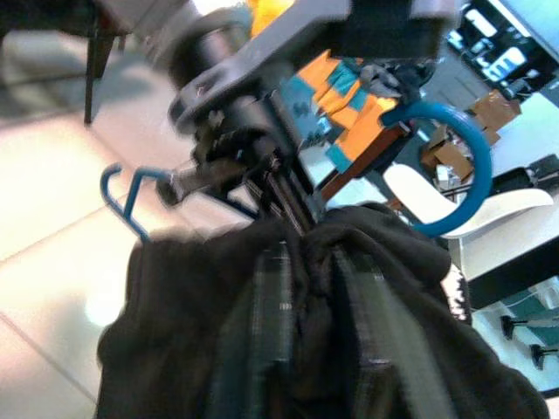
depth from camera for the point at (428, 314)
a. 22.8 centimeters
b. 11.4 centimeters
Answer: b.
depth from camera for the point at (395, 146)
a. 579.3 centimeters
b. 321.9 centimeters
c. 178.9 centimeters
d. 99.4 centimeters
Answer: d.
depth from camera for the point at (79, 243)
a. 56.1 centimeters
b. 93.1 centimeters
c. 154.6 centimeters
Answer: b.
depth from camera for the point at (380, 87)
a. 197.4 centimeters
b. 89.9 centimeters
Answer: b.
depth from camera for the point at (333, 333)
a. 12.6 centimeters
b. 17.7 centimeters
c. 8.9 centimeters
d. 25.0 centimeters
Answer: c.
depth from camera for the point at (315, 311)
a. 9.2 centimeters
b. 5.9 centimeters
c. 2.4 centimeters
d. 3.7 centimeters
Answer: a.
